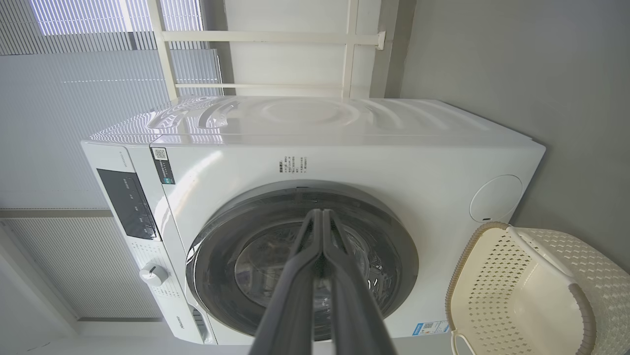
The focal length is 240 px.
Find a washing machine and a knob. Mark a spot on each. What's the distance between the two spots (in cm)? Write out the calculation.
Washing machine: pixel (217, 166), depth ~ 37.9 cm
Knob: pixel (154, 275), depth ~ 48.0 cm
Difference across the image ~ 27.3 cm
Depth difference = 48.0 - 37.9 = 10.1 cm
Total distance = sqrt(difference across the image**2 + depth difference**2) = sqrt(27.3**2 + 10.1**2) = 29.1 cm
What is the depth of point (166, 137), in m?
0.389
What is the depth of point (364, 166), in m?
0.391
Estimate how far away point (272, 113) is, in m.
0.524
